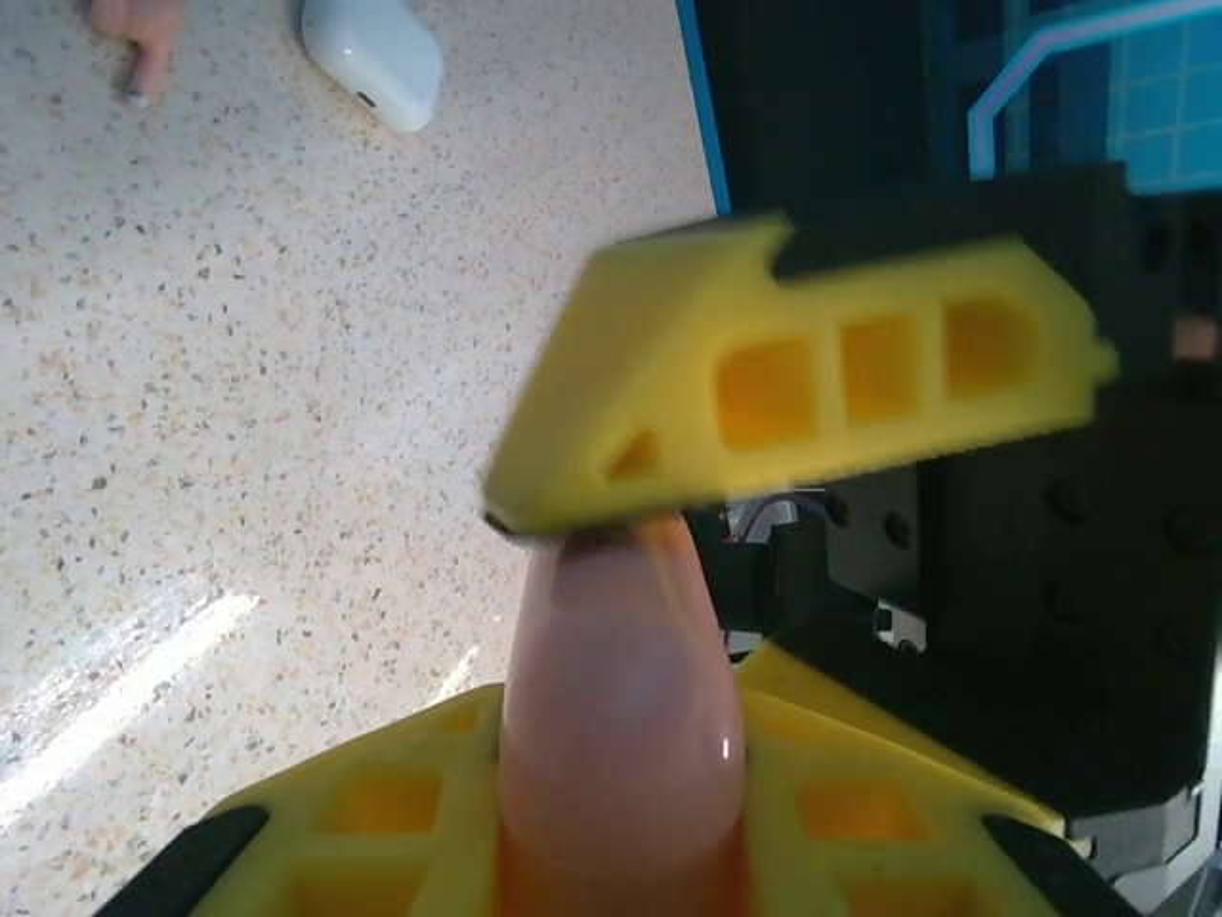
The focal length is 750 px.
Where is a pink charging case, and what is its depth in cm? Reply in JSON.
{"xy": [621, 709], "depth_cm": 5.7}
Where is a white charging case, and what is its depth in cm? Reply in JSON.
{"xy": [373, 58], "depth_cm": 26.5}
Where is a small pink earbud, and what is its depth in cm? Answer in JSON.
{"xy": [140, 42], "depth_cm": 20.6}
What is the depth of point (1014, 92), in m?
0.57
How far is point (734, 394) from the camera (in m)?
0.07
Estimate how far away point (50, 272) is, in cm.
19.0
